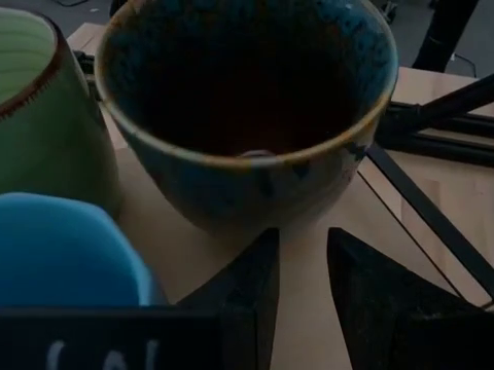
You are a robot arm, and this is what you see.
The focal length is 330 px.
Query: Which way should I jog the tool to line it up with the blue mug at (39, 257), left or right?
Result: left
